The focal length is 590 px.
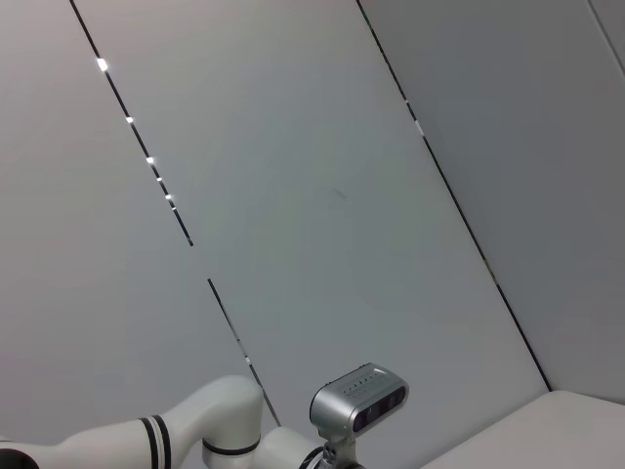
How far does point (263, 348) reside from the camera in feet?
2.87

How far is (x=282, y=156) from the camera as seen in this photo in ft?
2.92

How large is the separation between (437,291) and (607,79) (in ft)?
1.44

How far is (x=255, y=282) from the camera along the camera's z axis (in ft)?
2.88

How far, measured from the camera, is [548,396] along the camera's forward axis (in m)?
0.92

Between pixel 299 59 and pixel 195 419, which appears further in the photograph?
pixel 299 59

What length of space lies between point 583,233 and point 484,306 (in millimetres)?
261

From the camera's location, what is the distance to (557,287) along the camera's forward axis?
796 millimetres

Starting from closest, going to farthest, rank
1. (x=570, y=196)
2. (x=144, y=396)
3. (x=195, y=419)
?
(x=195, y=419)
(x=570, y=196)
(x=144, y=396)

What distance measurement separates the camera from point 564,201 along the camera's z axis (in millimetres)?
699

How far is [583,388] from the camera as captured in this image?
0.86 meters

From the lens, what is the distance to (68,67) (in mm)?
844

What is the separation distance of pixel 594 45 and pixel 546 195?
214 mm

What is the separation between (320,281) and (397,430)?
0.26 meters

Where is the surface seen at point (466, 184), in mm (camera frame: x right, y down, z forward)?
(215, -76, 866)

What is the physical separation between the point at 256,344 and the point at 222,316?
66 millimetres

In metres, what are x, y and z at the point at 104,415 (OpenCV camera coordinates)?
(-0.296, 0.249, 0.826)

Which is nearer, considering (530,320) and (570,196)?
(570,196)

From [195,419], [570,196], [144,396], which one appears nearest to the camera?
[195,419]

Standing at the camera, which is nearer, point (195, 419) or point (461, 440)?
point (195, 419)

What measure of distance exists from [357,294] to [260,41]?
40.8 centimetres

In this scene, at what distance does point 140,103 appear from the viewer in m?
0.86

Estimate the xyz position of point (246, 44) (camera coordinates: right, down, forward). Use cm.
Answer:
(-10.8, -28.6, 88.7)
